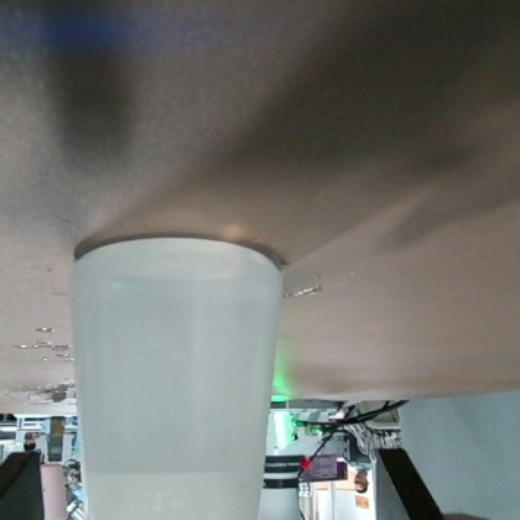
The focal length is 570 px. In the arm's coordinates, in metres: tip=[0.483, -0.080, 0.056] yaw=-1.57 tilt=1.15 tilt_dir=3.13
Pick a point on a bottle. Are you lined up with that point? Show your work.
Bottle: at (175, 407)
Going straight down, the gripper lands at: (210, 456)
Gap right in the picture ≈ -0.009 m
Gap up in the picture ≈ 0.011 m
Picture right, in the arm's axes = (cos(yaw), sin(yaw)) = (cos(-1.57), sin(-1.57)) = (0.001, -1.000)
Picture up, in the arm's axes = (-sin(yaw), cos(yaw)) = (1.000, 0.001)
Move = gap right · picture right + gap up · picture up = -0.009 · (0.001, -1.000) + 0.011 · (1.000, 0.001) = (0.011, 0.009) m
Goal = tip + move = (0.483, -0.080) + (0.011, 0.009) = (0.494, -0.071) m
Distance to move = √(0.011² + 0.009²) = 0.014 m
Lined up (within 0.02 m)? 0.014 < 0.02, so yes
